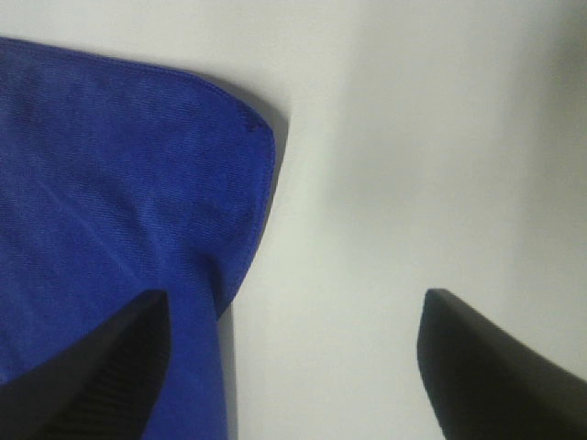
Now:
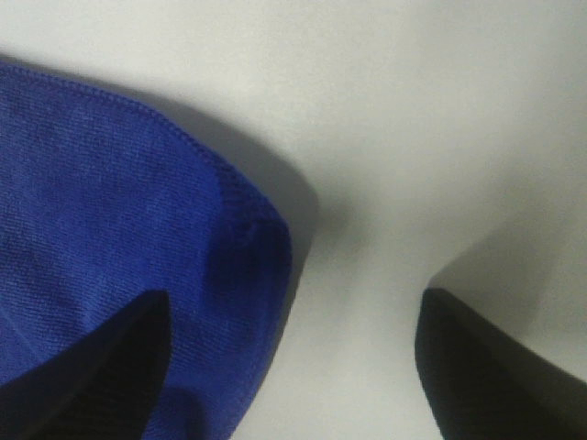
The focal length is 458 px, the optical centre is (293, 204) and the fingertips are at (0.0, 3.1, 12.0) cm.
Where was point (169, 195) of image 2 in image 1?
[199, 130]
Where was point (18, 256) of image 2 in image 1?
[96, 180]
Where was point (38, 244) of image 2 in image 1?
[108, 173]
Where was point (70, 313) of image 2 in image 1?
[131, 215]
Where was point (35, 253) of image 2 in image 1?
[106, 179]
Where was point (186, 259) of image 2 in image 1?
[210, 170]
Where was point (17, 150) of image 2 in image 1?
[99, 111]
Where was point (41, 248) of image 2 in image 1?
[110, 176]
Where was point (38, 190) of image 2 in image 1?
[111, 135]
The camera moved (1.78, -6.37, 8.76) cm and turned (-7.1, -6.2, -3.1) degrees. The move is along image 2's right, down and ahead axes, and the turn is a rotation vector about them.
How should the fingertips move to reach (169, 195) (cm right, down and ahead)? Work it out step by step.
In image 1: (199, 130)
Lens distortion: small
With the camera's turn undone = (199, 130) rotated by (7.1, 6.2, 3.1) degrees = (254, 68)
Disparity in y = 68 − 195 = -127 px
Pixels from centre = 68 − 204 = -136 px
Depth = (focal length × move down − pixels from centre × move ahead) / disparity = (458 × (-6.37) − (-136) × 8.76) / (-127) = (-2917.46 − (-1191.36)) / (-127) = -1726.1 / (-127) = 13.6 cm
Right of the camera = (x − centre x) × depth / focal length = (169 − 293) × 13.6 / 458 = -3.7 cm
Down from the camera = (y − centre y) × depth / focal length = (195 − 204) × 13.6 / 458 = -0.3 cm
From the fingertips = (right, down, depth) − fingertips = (-3.7, -0.3, 13.6) − (0.0, 3.1, 12.0) = (-3.7, -3.4, 1.6) cm
Between the fingers? no
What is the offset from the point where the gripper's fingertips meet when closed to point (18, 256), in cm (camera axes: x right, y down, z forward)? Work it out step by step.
In image 1: (96, 180)
Lens distortion: small
With the camera's turn undone = (96, 180) rotated by (7.1, 6.2, 3.1) degrees = (153, 115)
Disparity in y = 115 − 256 = -141 px
Pixels from centre = 115 − 204 = -89 px
Depth = (focal length × move down − pixels from centre × move ahead) / disparity = (458 × (-6.37) − (-89) × 8.76) / (-141) = (-2917.46 − (-779.64)) / (-141) = -2137.82 / (-141) = 15.2 cm
Right of the camera = (x − centre x) × depth / focal length = (18 − 293) × 15.2 / 458 = -9.1 cm
Down from the camera = (y − centre y) × depth / focal length = (256 − 204) × 15.2 / 458 = 1.7 cm
From the fingertips = (right, down, depth) − fingertips = (-9.1, 1.7, 15.2) − (0.0, 3.1, 12.0) = (-9.1, -1.4, 3.2) cm
Between the fingers? no
